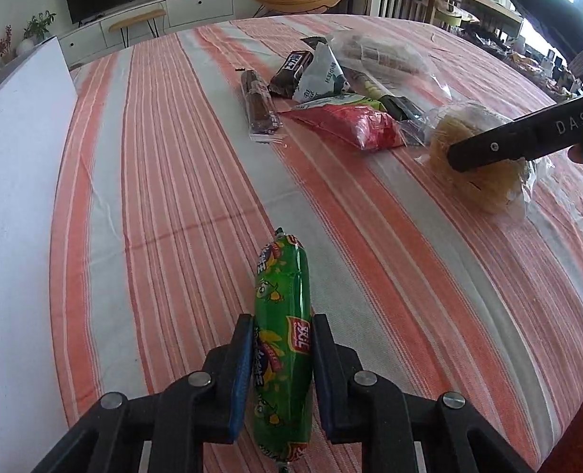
[request] Please give distance of the surface at (x=268, y=135) from the green sausage stick seen at (x=282, y=341).
[reply] 0.159 meters.
[request] Quick check: how far is the surface at (x=187, y=422) from the surface at (x=279, y=91)?
[reply] 0.256 meters.
[request] Work out whether the green sausage stick seen at (x=282, y=341) or the surface at (x=279, y=91) is the more distant one.
[reply] The surface at (x=279, y=91).
